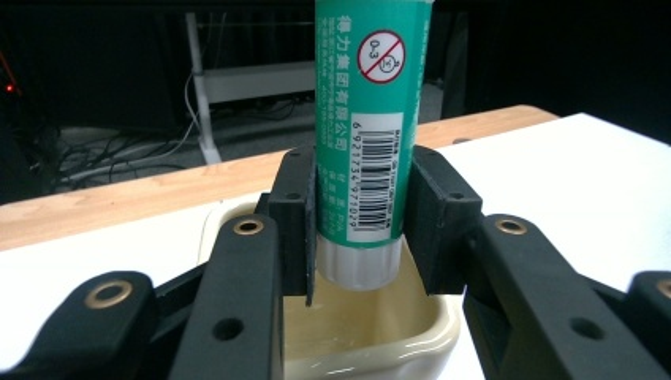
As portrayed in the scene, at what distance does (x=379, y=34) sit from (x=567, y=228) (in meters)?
0.324

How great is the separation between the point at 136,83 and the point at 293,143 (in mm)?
741

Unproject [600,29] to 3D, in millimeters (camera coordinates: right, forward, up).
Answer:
(704, 898, 423)

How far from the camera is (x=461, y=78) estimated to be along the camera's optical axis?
143.8cm

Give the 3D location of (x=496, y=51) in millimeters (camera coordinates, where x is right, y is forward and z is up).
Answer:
(605, 1272, 515)

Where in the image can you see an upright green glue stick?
[364, 125]

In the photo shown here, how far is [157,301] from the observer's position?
0.064 meters

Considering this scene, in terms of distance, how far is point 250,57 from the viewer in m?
1.863

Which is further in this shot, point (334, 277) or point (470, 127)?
point (470, 127)

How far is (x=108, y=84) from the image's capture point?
1.450 meters

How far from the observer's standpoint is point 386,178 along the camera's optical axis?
0.088 metres

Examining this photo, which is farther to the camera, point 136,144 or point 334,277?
point 136,144

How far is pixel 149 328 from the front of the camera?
60 mm

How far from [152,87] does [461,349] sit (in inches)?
62.74

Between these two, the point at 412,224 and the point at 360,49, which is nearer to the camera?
the point at 360,49

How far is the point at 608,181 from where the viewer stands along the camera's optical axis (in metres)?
0.391

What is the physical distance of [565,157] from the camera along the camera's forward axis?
436 mm

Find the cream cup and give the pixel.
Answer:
(372, 333)

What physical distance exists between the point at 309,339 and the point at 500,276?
0.142 meters
